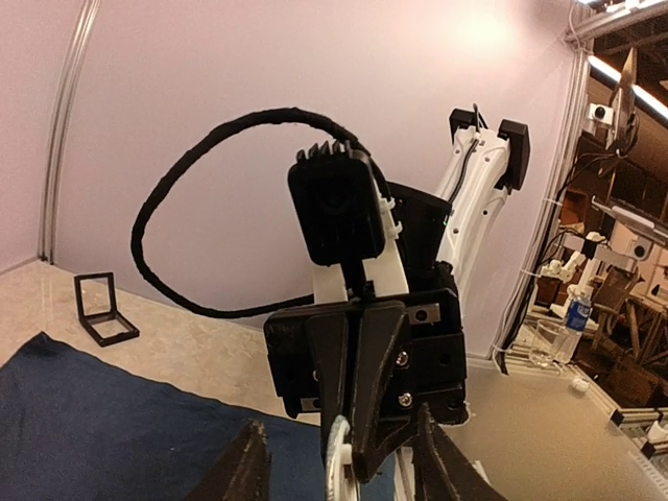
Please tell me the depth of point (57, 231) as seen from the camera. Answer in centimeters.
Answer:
Point (57, 231) sits about 66.5 cm away.
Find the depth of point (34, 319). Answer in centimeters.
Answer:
It's roughly 42.3 cm from the lens.
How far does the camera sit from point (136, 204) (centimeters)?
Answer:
Approximately 65.6 cm.
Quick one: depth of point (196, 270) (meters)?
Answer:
Looks like 0.687 m.
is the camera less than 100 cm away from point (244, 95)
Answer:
yes
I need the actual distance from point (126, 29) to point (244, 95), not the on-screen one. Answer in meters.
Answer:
It comes to 0.313 m.
